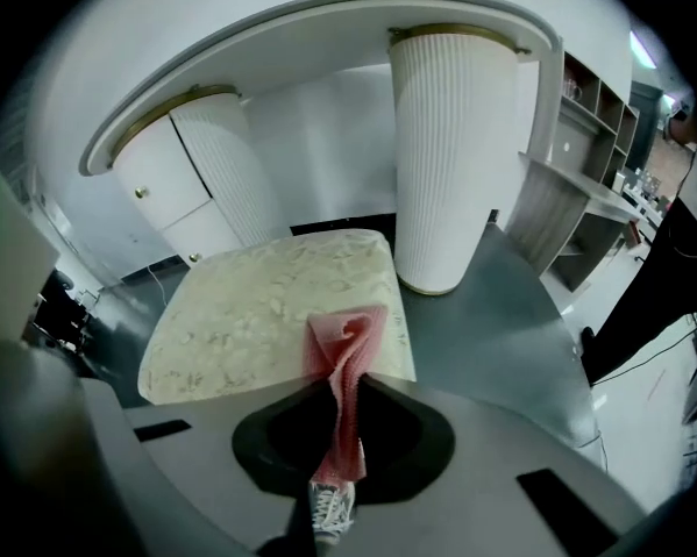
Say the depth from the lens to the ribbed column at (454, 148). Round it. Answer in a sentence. The estimated depth of the ribbed column at (454, 148) from the camera is 11 inches.
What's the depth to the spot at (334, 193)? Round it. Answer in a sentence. From the viewpoint of this photo, the spot at (334, 193) is 31 inches away.
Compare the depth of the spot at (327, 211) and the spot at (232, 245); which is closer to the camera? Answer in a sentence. Of the spot at (232, 245) and the spot at (327, 211), the one nearer the lens is the spot at (232, 245).
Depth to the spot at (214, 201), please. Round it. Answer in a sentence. The range from the camera to the spot at (214, 201) is 14 inches.
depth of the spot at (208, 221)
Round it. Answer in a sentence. As far as I can tell, the spot at (208, 221) is 14 inches from the camera.
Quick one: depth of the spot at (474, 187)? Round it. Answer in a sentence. The distance from the camera to the spot at (474, 187) is 12 inches.
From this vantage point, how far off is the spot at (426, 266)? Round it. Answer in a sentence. The distance between the lens and the spot at (426, 266) is 21 inches.
